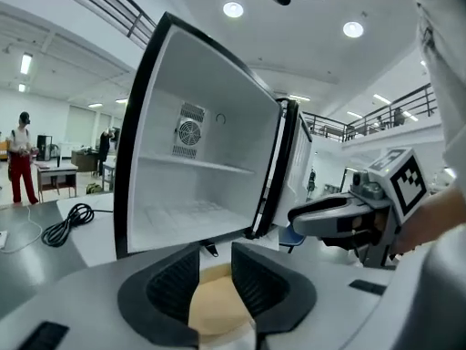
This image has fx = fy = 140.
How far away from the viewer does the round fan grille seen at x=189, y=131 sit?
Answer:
Approximately 44.2 cm
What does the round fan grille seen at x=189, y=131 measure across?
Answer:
Approximately 7.7 cm
